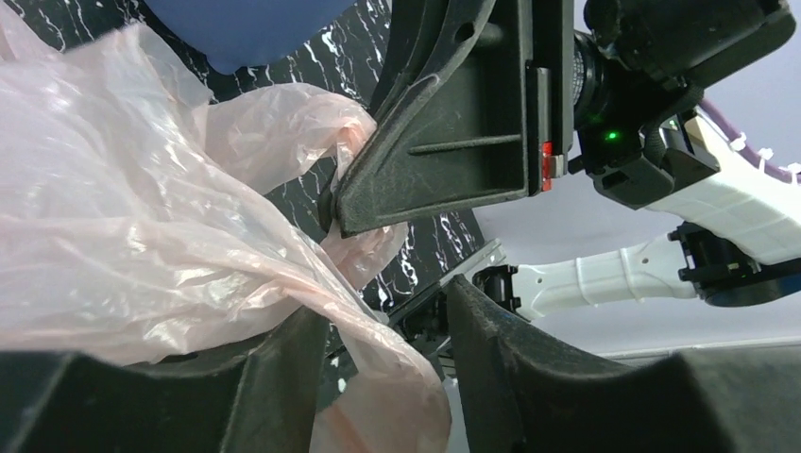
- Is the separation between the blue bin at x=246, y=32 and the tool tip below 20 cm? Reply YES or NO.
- NO
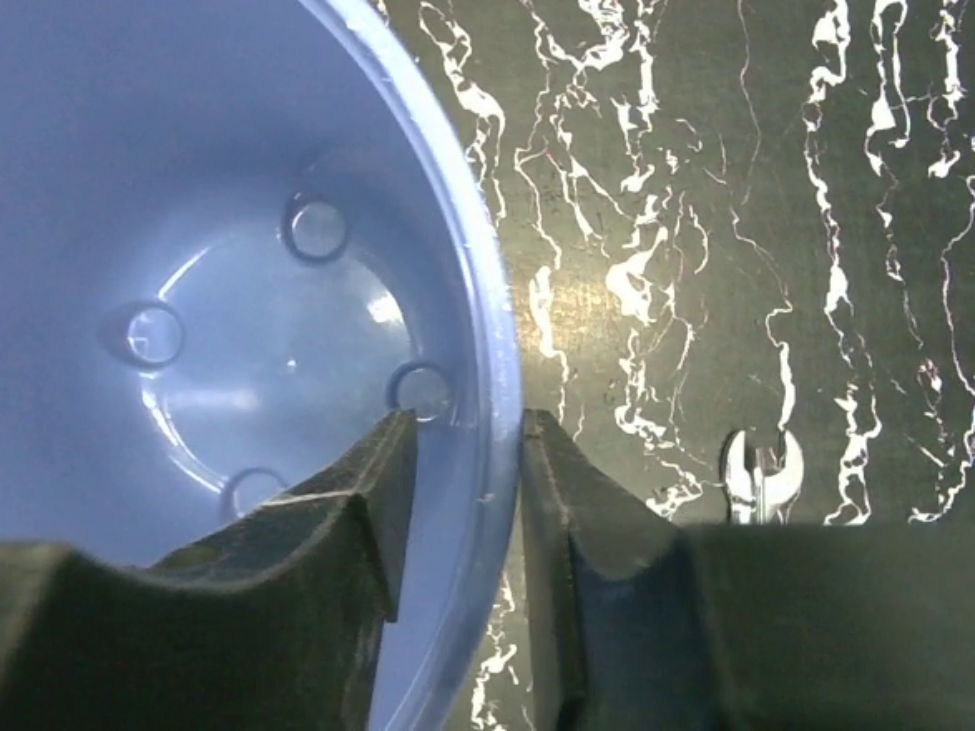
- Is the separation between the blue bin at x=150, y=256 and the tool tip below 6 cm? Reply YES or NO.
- NO
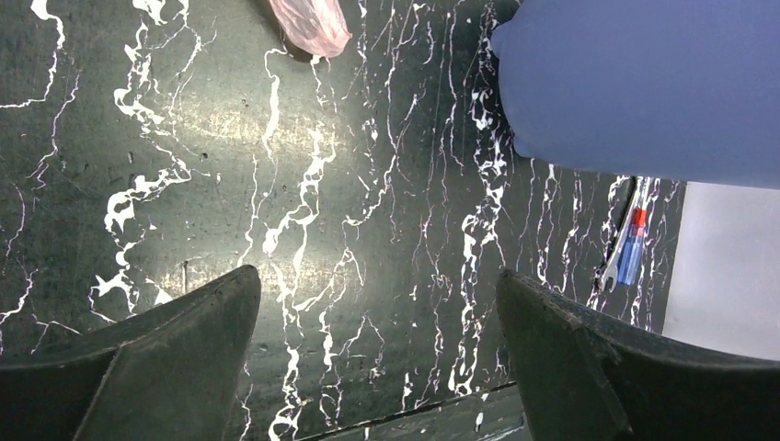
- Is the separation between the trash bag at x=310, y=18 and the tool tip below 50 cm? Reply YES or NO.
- YES
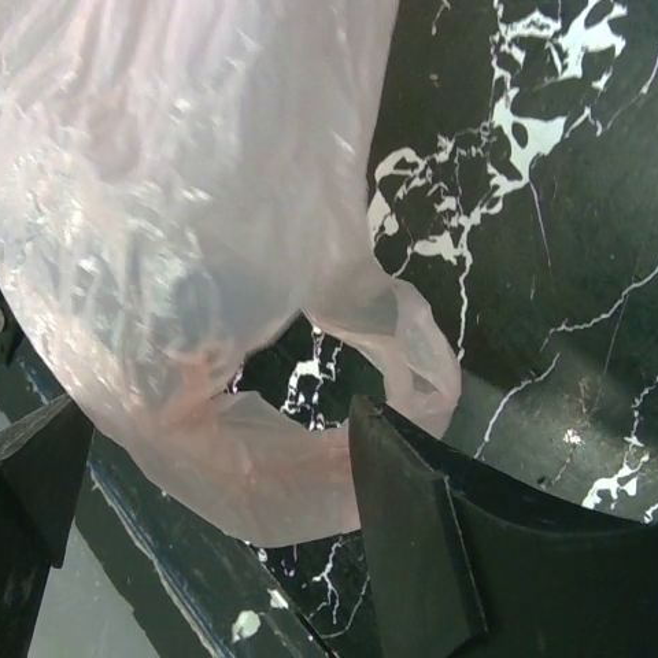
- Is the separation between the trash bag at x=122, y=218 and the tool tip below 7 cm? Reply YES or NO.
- YES
